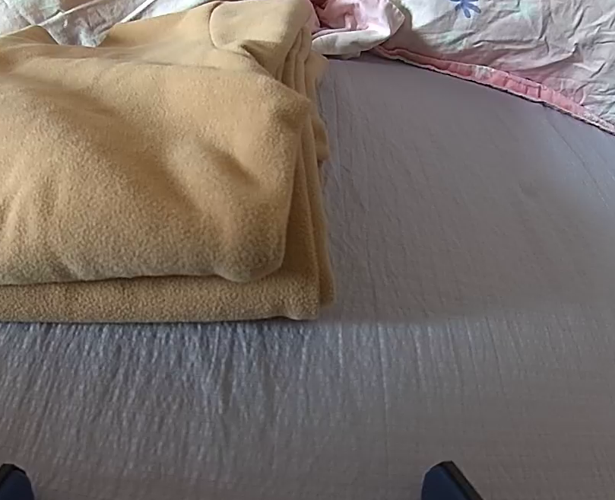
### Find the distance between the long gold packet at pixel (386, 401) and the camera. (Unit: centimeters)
Not in frame.

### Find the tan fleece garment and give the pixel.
(80, 189)

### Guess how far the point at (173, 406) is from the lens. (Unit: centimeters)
12.1 centimetres.

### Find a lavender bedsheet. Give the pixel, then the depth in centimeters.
(461, 341), 15.2 centimetres

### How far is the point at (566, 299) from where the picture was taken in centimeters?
17.7 centimetres.

